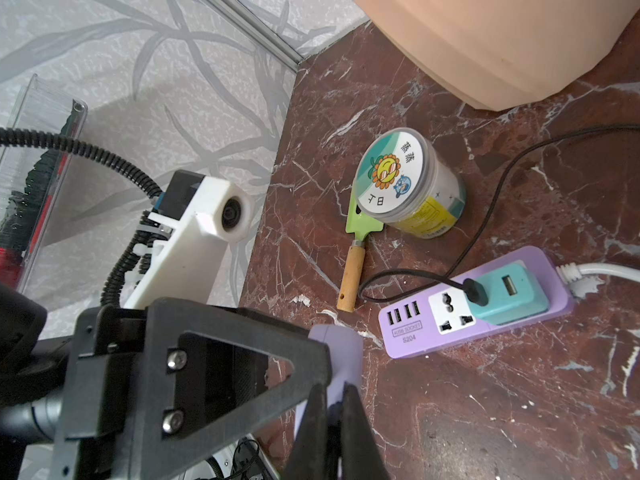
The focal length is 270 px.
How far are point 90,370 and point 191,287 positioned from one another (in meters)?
0.065

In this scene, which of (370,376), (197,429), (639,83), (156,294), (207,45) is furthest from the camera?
(207,45)

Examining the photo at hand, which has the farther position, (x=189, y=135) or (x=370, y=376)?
(x=189, y=135)

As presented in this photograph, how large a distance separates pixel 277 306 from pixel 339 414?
0.420 m

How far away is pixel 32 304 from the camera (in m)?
0.154

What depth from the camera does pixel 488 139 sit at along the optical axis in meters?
0.274

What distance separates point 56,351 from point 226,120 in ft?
1.823

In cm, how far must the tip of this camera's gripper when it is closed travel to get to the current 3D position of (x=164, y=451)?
6.6

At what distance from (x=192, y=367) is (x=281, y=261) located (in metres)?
0.400

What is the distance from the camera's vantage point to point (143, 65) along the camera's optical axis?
20.30 inches

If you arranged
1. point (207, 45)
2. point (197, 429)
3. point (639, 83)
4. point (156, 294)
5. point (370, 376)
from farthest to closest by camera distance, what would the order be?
point (207, 45)
point (370, 376)
point (639, 83)
point (156, 294)
point (197, 429)

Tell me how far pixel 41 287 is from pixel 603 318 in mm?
730

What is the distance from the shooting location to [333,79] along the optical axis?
1.688 ft

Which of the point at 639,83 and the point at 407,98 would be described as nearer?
the point at 639,83

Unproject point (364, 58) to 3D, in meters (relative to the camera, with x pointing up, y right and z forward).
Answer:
(0.290, 0.077, 0.460)

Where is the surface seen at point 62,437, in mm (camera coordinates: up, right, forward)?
(-68, -95, 103)

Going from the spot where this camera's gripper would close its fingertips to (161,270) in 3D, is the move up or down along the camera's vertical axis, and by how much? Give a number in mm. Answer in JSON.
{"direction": "up", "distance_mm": 36}

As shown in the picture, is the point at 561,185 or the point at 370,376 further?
the point at 370,376

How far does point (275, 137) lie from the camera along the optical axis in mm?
686

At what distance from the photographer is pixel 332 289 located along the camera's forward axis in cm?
39.9

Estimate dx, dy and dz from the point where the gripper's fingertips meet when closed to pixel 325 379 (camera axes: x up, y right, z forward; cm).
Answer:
(0.1, -0.3, 1.0)

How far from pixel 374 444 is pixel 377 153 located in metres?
0.244

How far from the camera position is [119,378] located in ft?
0.356

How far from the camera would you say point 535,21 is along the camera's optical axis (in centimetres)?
16.6

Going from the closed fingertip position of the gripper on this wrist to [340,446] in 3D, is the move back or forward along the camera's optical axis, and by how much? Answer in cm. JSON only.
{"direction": "back", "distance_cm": 1.9}

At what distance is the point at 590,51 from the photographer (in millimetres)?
201

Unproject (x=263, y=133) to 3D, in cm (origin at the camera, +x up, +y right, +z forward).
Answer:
(24.3, -13.7, 66.8)
